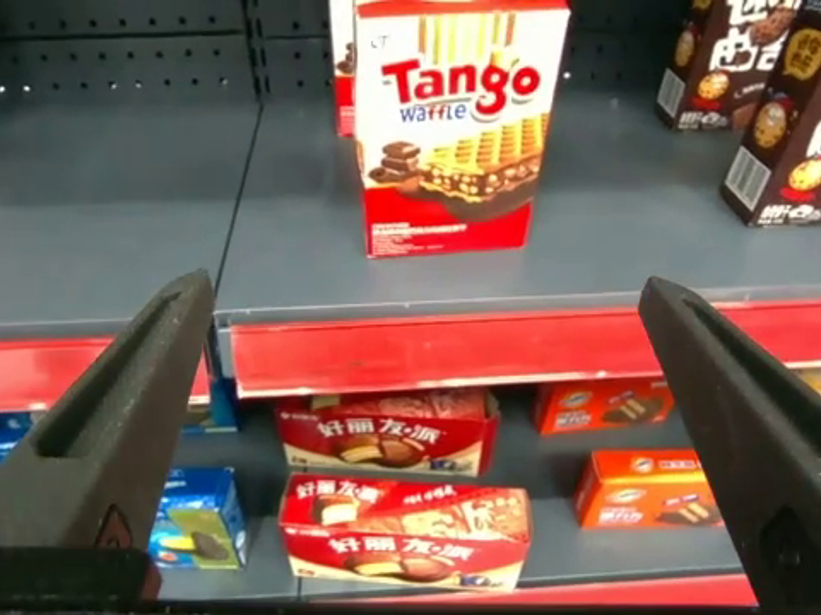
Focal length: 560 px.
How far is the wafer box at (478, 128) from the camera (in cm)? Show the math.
Physical span ≈ 10.0 cm
Edges: (353, 128), (548, 128)
Apparent span = 548 - 353 = 195 px
Distance = focal length * physical span / apparent span = 560 * 10.0 / 195 = 28.7 cm
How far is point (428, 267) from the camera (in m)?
0.324
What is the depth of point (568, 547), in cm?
58.7
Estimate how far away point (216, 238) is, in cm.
34.4
